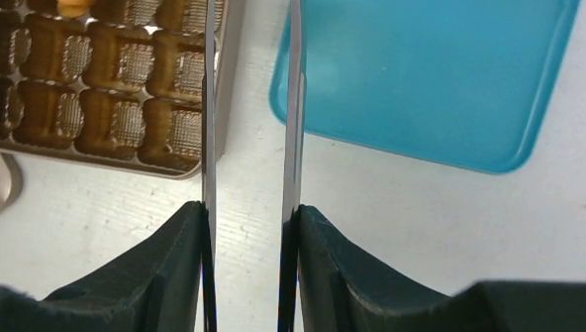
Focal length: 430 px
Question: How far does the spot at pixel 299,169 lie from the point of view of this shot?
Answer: 12.2 inches.

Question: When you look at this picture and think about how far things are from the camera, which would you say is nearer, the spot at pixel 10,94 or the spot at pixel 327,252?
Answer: I'd say the spot at pixel 327,252.

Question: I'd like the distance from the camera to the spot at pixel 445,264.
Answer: The camera is 12.8 inches from the spot at pixel 445,264.

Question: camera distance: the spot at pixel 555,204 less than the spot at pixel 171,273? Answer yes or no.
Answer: No.

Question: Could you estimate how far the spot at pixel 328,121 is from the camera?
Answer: Approximately 12.3 inches.

